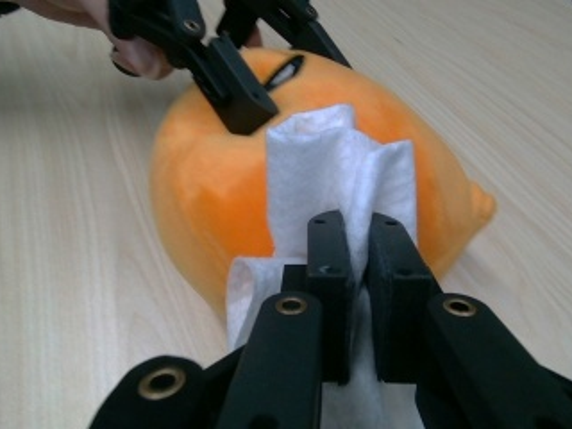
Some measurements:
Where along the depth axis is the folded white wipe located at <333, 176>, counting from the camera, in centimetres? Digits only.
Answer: 10.8
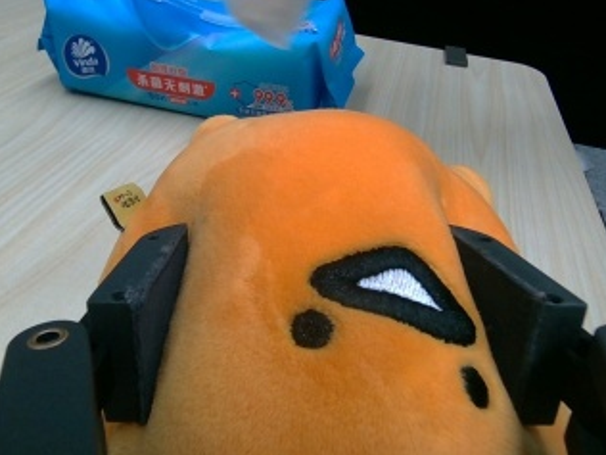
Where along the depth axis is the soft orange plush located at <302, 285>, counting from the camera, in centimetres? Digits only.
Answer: 7.5
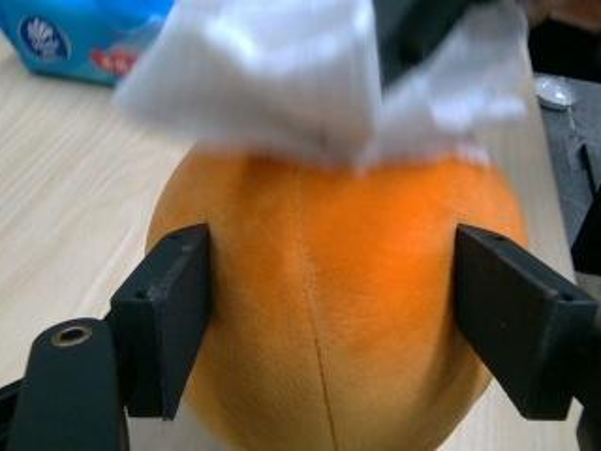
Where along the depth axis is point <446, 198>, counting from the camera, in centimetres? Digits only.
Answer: 8.8
